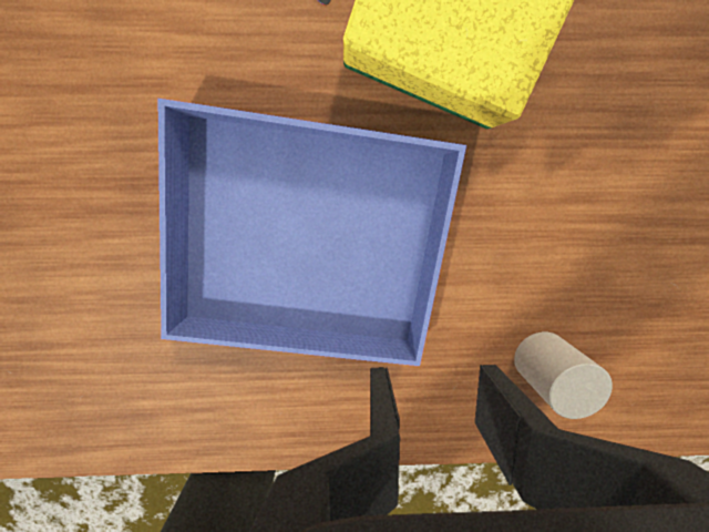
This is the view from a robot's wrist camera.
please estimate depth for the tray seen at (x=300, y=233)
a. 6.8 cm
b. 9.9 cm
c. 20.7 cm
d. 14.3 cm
c
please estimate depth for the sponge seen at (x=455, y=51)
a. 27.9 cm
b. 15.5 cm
b
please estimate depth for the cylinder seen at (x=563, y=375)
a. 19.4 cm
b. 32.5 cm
a
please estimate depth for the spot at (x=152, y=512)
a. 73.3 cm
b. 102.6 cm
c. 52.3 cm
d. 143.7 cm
b
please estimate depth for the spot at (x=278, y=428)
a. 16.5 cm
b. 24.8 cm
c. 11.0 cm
b
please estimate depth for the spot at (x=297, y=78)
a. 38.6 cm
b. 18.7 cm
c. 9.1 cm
b
